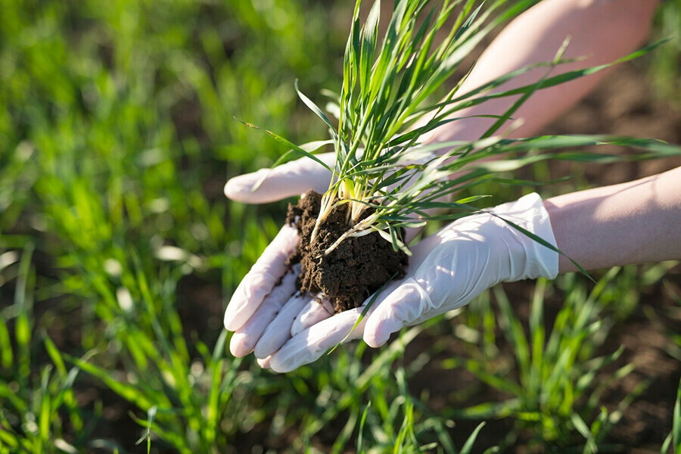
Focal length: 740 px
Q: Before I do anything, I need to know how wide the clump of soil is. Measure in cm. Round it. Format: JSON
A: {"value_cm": 8}
